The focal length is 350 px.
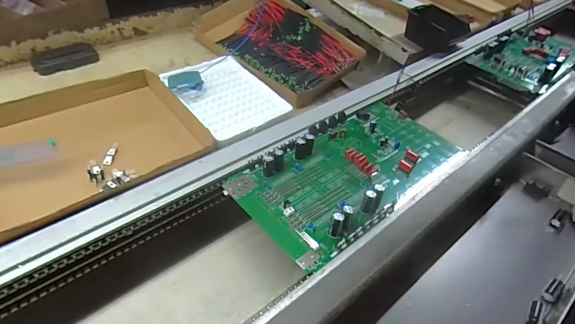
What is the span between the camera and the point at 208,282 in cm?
49.7

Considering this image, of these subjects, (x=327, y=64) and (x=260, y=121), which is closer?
(x=260, y=121)

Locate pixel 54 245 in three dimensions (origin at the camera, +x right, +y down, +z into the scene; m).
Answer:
(-0.260, 0.093, 0.394)

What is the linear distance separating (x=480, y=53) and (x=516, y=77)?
0.101m

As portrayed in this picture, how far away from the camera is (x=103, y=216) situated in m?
0.428

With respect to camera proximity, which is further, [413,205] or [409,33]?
[409,33]

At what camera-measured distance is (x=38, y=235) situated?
1.328 feet

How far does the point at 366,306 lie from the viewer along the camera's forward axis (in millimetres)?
396

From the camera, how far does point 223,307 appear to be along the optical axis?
470mm

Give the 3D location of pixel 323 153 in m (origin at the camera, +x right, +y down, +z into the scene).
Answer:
(0.056, -0.014, 0.555)

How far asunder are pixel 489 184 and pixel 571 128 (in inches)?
13.33

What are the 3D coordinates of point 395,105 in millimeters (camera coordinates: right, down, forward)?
(236, -123, 770)

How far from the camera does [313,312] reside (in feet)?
1.166

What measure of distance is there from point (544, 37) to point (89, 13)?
2332 millimetres

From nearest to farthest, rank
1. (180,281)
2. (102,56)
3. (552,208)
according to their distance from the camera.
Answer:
1. (180,281)
2. (552,208)
3. (102,56)

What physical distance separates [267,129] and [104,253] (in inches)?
11.32

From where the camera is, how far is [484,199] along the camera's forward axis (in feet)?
1.796

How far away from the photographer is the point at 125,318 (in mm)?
454

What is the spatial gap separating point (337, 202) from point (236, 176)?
0.484 feet

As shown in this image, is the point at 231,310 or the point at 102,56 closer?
the point at 231,310

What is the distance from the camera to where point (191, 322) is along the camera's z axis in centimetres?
45.6

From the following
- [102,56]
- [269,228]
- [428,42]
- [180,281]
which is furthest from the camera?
[428,42]

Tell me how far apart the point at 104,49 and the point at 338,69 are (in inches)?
18.89
